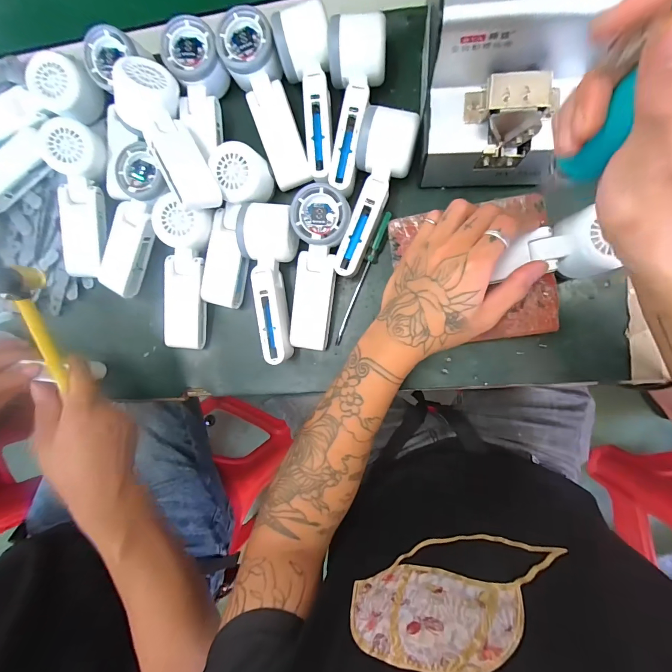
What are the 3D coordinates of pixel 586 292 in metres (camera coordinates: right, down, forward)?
(0.254, -0.044, 0.355)

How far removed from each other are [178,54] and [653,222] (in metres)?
0.439

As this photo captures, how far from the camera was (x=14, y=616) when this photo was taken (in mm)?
407

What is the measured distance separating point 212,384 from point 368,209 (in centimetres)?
26.1

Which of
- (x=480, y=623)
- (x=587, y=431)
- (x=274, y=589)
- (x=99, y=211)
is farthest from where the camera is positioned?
(x=587, y=431)

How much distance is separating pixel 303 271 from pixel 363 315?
0.084m

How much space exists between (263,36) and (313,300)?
0.873 ft

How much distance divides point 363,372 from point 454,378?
12.1 cm

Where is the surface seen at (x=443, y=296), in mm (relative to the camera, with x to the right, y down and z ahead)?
(87, -32, 282)

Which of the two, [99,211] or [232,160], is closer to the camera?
[232,160]

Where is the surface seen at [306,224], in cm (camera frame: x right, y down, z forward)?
(-3.0, -11.1, 35.0)

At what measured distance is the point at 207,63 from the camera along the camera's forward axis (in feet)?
1.177

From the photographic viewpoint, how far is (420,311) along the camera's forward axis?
29.4cm

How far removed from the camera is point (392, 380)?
0.311 meters

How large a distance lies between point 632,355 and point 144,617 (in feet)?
1.785

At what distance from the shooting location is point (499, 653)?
0.683 ft

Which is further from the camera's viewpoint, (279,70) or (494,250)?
(279,70)

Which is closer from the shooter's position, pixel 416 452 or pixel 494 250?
pixel 494 250

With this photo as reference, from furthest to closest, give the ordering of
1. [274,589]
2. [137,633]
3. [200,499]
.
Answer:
1. [200,499]
2. [137,633]
3. [274,589]

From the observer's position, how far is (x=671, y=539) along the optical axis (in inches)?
39.46

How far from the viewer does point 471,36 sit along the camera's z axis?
0.248 meters

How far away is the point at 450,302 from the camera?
0.281m

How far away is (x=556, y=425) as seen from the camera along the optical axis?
0.499 m
